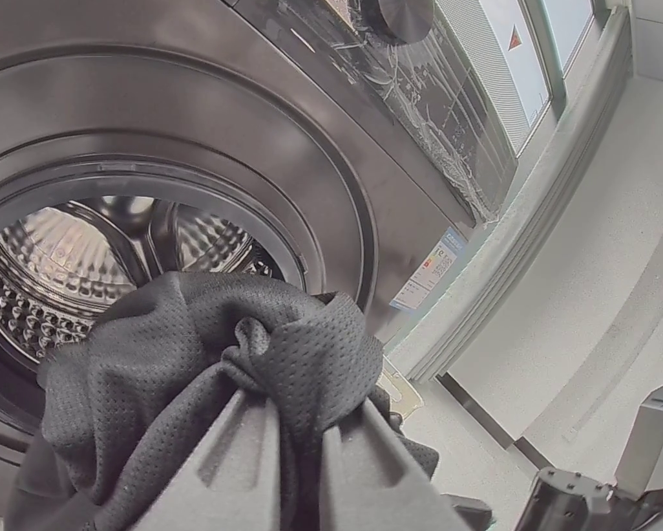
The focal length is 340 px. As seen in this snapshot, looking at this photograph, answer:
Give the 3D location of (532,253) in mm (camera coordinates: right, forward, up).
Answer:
(1345, 2110, 27)

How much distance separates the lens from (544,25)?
1286 mm

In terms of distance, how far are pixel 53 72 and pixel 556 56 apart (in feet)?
7.289

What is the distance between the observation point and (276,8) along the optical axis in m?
0.150

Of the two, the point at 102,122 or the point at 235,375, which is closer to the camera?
the point at 235,375

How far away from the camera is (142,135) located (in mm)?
168

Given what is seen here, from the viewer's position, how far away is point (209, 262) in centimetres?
60.1

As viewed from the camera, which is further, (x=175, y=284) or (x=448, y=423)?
(x=448, y=423)

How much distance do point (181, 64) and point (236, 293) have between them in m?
0.142

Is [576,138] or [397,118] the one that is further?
[576,138]

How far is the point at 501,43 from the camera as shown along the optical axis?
4.182 feet

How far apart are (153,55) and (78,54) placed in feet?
0.136

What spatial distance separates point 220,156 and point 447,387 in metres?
2.520

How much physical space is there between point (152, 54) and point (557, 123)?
2299 millimetres

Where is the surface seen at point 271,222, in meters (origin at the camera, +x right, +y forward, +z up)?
(-0.045, 0.245, 0.031)

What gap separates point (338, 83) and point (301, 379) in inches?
7.38

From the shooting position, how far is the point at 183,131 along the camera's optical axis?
17.9 centimetres

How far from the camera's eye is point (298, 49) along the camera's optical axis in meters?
0.172

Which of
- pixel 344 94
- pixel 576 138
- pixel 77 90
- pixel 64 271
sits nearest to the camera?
pixel 77 90

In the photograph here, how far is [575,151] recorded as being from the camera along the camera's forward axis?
176.0cm

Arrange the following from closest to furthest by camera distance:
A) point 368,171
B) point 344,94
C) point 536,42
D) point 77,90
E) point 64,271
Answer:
point 77,90
point 344,94
point 368,171
point 64,271
point 536,42

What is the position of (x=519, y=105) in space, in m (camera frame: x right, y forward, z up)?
(1.088, 1.628, 0.839)

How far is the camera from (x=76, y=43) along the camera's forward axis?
115 millimetres
